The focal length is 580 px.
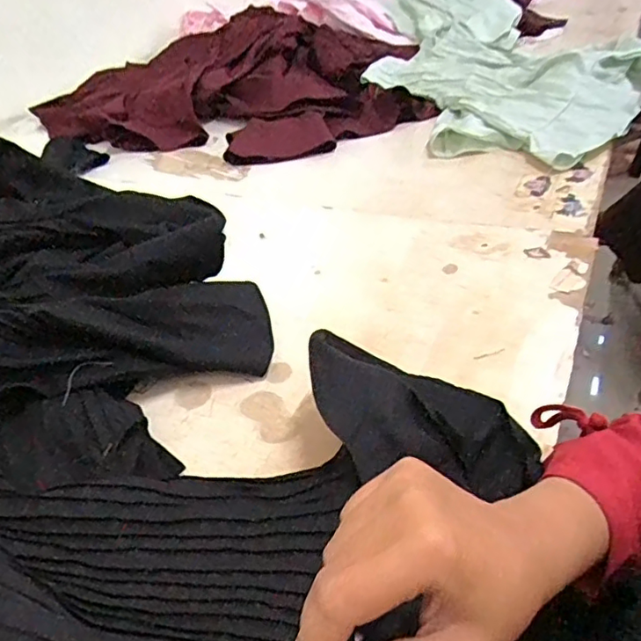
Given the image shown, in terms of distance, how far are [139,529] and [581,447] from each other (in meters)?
0.28

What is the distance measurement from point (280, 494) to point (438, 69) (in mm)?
958

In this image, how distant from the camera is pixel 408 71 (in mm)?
1140

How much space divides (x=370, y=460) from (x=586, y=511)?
148 millimetres

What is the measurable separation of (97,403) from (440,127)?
2.345ft

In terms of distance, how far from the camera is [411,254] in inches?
27.82

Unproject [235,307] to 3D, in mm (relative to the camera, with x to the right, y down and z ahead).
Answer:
(-90, -13, 617)

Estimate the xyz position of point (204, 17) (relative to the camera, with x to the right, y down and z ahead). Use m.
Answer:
(-0.281, -0.733, 1.463)

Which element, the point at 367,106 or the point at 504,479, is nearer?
the point at 504,479

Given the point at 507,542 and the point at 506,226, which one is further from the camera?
the point at 506,226

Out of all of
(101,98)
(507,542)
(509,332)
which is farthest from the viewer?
(101,98)

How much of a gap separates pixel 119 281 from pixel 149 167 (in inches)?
18.88

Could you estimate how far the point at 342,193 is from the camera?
0.83 meters

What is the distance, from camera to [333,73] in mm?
1164

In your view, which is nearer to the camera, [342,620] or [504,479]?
[342,620]

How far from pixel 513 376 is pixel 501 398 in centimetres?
2.8

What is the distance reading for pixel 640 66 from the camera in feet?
3.43

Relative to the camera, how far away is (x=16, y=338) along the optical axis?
1.678 ft

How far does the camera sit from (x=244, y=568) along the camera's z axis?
12.78 inches

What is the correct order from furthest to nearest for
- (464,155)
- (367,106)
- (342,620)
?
1. (367,106)
2. (464,155)
3. (342,620)

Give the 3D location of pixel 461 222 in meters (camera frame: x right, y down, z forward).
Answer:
(0.181, -0.124, 0.748)

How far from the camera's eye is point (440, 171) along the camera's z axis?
882 mm

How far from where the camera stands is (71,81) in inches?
56.31
